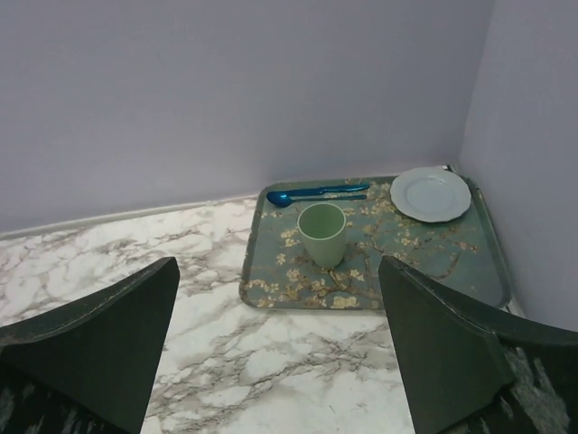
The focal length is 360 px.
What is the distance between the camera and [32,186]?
77.9 centimetres

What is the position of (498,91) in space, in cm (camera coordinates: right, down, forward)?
(33.2, -20.4, 56.4)

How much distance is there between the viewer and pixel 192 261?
710 mm

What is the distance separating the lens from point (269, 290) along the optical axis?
2.078 ft

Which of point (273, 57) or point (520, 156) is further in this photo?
point (273, 57)

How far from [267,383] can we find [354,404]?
13.1cm

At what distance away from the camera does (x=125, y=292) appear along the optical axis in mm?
103

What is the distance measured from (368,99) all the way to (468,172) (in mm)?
267

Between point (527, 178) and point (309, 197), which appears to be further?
point (309, 197)

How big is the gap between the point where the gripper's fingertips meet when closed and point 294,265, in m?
0.514

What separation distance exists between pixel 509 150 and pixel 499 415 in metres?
0.591

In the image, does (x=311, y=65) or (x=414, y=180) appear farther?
(x=414, y=180)

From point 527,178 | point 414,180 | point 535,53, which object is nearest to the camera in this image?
point 535,53

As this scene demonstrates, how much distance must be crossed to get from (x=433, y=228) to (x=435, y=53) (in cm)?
30.3

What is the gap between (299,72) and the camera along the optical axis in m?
0.611

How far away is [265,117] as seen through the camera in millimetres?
674

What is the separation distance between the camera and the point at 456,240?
2.071 feet

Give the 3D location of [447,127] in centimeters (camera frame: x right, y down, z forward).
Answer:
(31.3, -18.2, 70.7)

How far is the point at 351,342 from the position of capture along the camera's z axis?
55.3 centimetres

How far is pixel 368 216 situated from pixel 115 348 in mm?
642

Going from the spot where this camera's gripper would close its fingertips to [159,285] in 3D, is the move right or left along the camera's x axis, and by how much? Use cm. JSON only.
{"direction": "left", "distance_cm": 4.2}

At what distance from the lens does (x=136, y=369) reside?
0.109 meters

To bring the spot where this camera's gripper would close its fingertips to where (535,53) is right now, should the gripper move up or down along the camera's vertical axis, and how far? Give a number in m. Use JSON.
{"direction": "up", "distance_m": 0.236}

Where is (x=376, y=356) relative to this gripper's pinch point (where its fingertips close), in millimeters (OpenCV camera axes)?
(134, 188, 384)

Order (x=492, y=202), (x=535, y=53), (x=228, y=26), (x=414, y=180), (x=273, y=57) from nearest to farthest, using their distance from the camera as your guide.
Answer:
(x=535, y=53) → (x=228, y=26) → (x=273, y=57) → (x=492, y=202) → (x=414, y=180)

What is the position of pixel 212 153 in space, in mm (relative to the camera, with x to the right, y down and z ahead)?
(-162, -135, 731)

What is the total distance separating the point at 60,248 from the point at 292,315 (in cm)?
56.8
